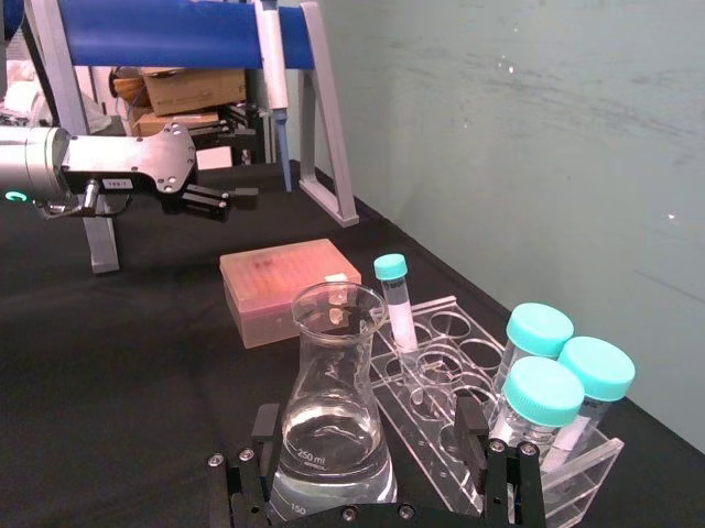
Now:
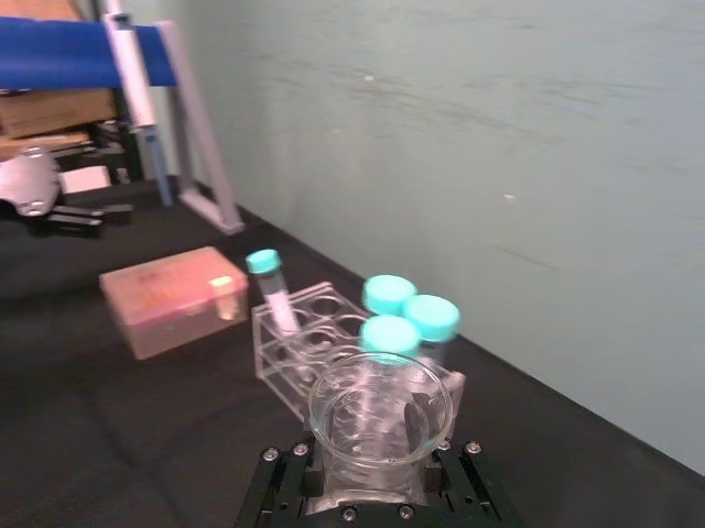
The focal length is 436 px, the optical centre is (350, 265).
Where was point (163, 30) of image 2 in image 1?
[306, 12]
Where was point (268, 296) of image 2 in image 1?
[390, 305]
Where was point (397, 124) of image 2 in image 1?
[538, 123]
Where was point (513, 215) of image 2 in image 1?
[675, 239]
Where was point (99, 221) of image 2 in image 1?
[226, 203]
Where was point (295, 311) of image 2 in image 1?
[416, 326]
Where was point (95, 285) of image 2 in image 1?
[214, 265]
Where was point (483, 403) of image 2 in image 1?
[630, 472]
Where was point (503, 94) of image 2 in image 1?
[687, 92]
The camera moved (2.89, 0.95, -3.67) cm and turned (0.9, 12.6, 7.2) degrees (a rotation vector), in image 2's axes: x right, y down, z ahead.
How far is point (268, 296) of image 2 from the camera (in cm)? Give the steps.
Same point in image 1: (390, 305)
Lens distortion: small
Corrected for the turn = (390, 305) rotated by (-0.9, -12.6, -7.2) degrees = (299, 313)
Parallax in x = 299 - 268 = 31 px
Pixels from centre = 299 - 350 = -51 px
Depth = (focal length * move right - pixels from centre * move ahead) / parallax = (436 * 2.89 - (-51) * (-3.67)) / 31 = (1260.04 - 187.17) / 31 = 1072.87 / 31 = 34.6 cm
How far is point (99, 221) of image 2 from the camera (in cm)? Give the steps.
Same point in image 1: (226, 203)
Lens distortion: small
Corrected for the turn = (226, 203) rotated by (-0.9, -12.6, -7.2) degrees = (107, 228)
Parallax in x = 107 - 99 = 8 px, too small to triangulate
Depth ≈ 34.9 cm
